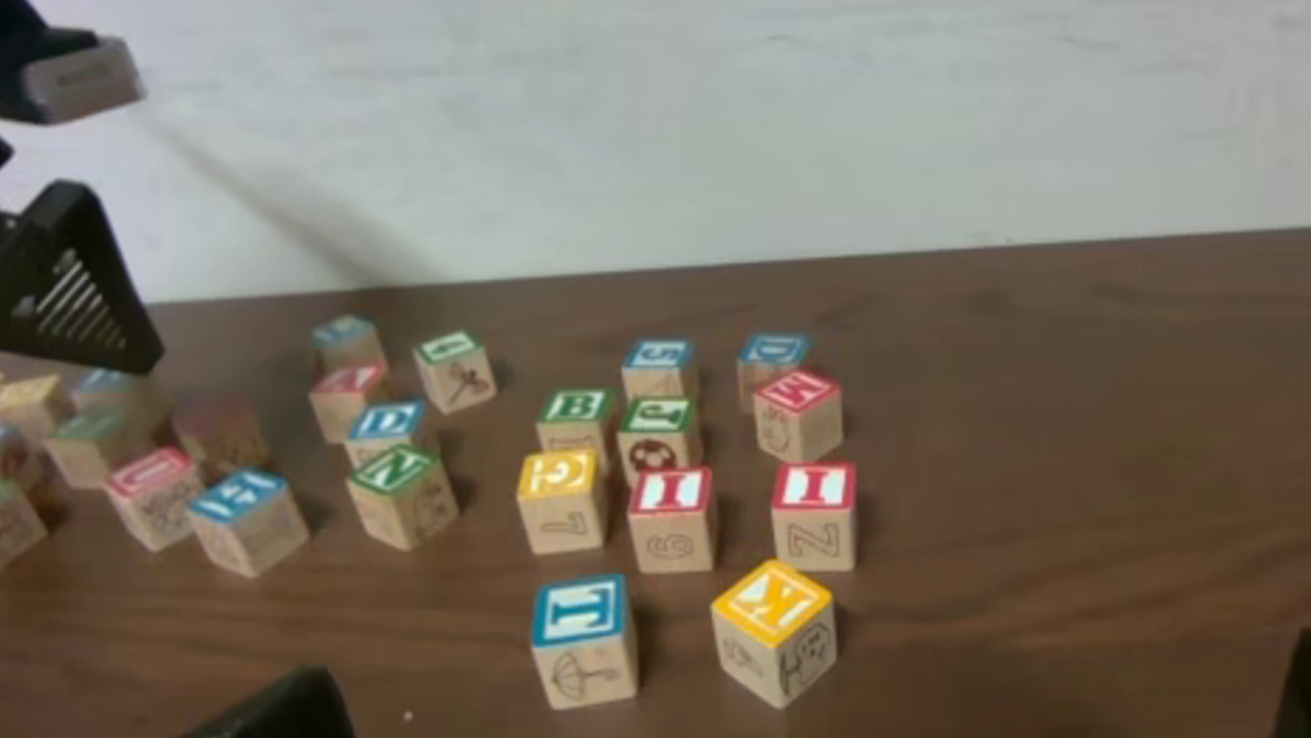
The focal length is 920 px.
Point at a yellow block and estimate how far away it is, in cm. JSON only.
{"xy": [775, 615], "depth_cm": 29.9}
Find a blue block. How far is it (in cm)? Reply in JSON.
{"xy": [580, 623], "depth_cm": 30.2}
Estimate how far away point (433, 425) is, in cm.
47.5
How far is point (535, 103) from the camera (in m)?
0.574
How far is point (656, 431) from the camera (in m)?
0.399
